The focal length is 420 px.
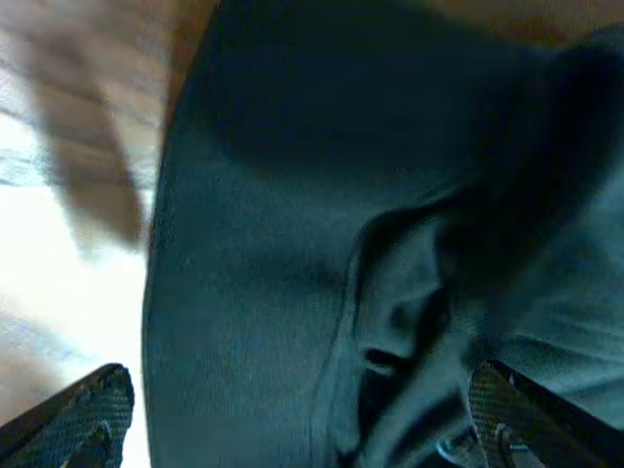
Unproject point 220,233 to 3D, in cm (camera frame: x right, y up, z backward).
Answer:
(-2.6, 0.0, -12.0)

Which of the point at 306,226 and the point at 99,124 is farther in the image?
the point at 306,226

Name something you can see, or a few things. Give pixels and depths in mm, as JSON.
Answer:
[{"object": "creased black fabric", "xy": [406, 195], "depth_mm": 128}]

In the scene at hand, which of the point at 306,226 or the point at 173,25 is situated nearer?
the point at 173,25

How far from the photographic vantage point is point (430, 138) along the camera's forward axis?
0.402ft

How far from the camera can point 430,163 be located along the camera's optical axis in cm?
12.6

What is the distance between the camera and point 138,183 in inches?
4.20

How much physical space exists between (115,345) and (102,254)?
0.032 metres

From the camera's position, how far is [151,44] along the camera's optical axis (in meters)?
0.093

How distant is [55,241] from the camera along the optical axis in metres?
0.108

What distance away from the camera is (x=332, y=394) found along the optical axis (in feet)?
0.499

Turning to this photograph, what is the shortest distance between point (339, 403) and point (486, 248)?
7.6 cm

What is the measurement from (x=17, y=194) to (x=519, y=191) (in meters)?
0.143

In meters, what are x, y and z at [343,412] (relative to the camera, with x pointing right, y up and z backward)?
(0.012, -0.066, -0.156)

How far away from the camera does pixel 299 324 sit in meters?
0.138

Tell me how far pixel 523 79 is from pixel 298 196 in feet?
0.238

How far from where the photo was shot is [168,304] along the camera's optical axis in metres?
0.125
